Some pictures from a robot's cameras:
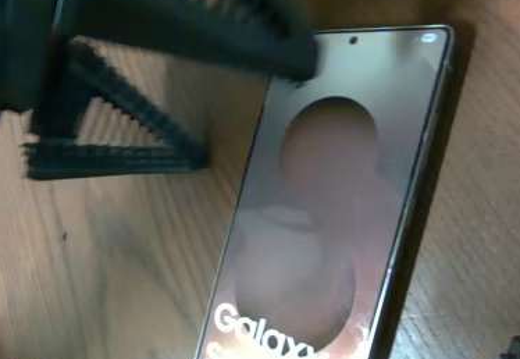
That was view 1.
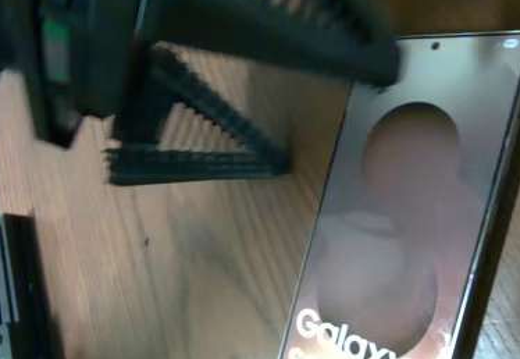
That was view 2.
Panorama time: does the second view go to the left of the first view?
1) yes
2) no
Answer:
1) yes
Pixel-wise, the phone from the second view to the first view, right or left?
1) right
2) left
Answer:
2) left
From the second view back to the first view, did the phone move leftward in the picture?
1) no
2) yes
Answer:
2) yes
